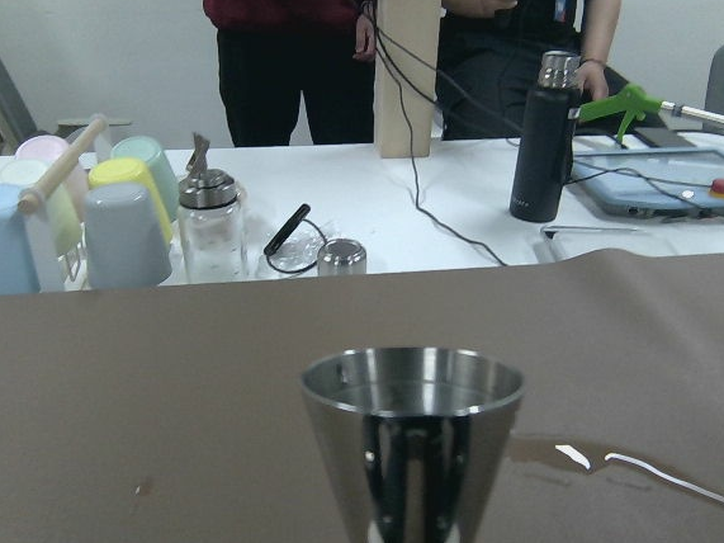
Quick one: depth of the surface at (700,293) (metres)?
0.498 metres.
From this vantage point, how far off is the surface at (184,338) (metres)?
0.433 metres.
Estimate the true distance between the surface at (184,338) and the surface at (230,227). Answer in metres.
0.137 metres.
Which one is more distant from the lens: the surface at (230,227) or the surface at (372,151)?
The surface at (372,151).
What distance separates the surface at (460,6) from the camera (metres)?
1.299 metres.
